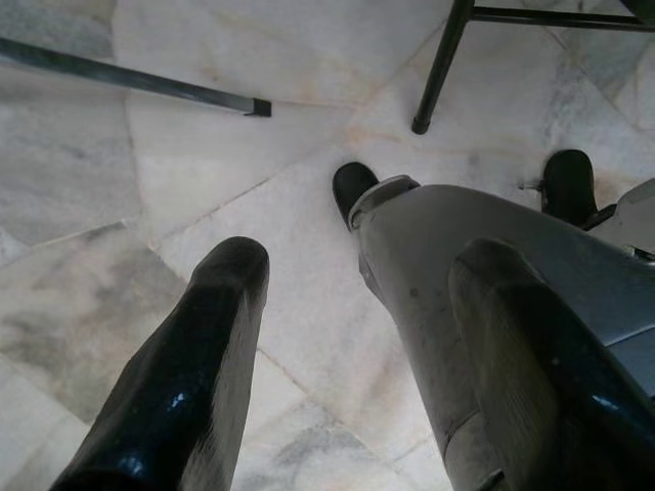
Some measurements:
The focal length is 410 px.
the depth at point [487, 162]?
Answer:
56.8 centimetres
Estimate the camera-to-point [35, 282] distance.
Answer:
57.9 centimetres
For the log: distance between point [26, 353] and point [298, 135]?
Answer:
50.6 centimetres
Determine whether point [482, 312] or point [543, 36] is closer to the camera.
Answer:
point [482, 312]
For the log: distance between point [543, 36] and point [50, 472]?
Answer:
94.3 centimetres
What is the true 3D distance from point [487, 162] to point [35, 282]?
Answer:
66.2 centimetres
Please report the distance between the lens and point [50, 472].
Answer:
61.0 centimetres
